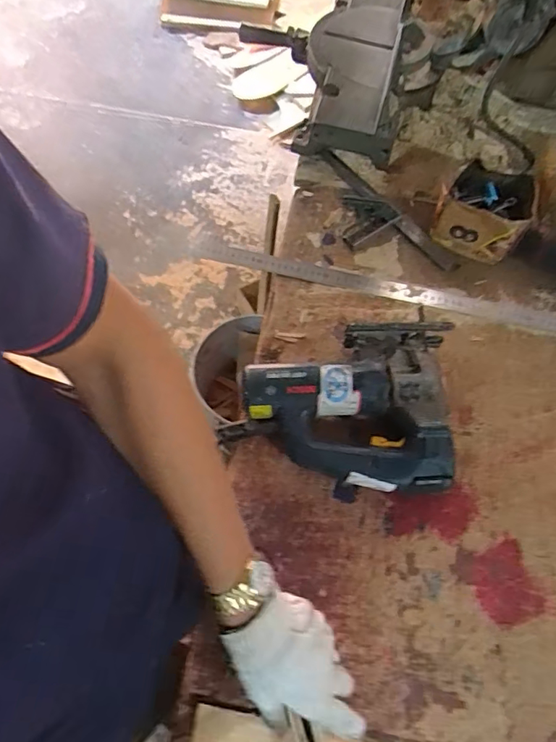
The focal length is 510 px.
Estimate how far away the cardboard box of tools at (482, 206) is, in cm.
73.1
